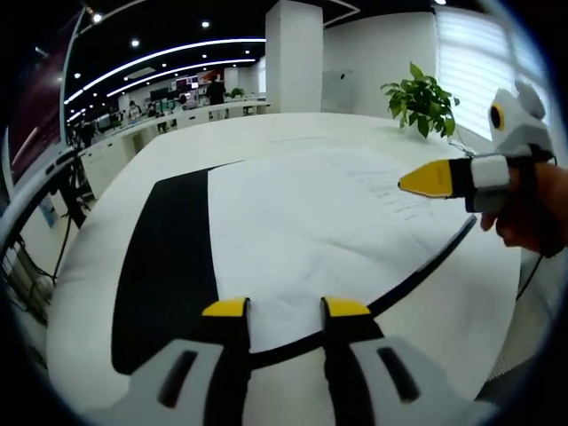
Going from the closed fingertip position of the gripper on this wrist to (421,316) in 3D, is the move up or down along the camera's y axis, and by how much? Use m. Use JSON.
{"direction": "down", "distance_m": 0.022}

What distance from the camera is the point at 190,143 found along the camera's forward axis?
498 millimetres

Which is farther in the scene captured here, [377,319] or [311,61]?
[311,61]

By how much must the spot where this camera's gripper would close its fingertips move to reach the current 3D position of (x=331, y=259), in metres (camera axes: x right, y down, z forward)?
(0.034, -0.020, 0.032)

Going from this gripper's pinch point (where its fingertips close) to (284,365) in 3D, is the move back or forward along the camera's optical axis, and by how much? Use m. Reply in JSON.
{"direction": "back", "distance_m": 0.030}

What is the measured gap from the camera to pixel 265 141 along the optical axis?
450mm

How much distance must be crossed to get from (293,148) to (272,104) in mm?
2679

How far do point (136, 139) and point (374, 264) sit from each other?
10.142ft

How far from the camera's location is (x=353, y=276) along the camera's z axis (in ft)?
0.433

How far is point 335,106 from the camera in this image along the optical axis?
299.4 centimetres

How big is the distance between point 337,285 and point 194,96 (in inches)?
194.49

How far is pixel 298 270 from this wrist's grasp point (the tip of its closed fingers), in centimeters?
2.9

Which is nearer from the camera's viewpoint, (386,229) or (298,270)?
(298,270)

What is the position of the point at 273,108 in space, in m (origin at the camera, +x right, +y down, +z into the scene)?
(-0.193, -1.622, 2.599)

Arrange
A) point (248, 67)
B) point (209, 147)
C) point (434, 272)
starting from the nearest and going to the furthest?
point (434, 272), point (209, 147), point (248, 67)

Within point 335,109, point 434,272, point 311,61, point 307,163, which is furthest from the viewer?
point 335,109

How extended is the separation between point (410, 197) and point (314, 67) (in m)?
3.004

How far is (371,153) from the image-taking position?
364 mm

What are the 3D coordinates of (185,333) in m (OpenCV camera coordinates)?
(-0.071, 0.084, 0.096)

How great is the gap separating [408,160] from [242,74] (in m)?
7.286

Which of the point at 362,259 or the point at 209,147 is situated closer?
the point at 362,259

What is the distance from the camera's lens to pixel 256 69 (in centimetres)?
540.0

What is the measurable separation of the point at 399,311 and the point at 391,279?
0.094 ft

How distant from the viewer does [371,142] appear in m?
0.482

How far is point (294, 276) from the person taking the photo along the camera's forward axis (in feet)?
0.449

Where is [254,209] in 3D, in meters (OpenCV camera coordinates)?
(-0.036, -0.004, 0.209)

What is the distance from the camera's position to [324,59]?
275.1cm
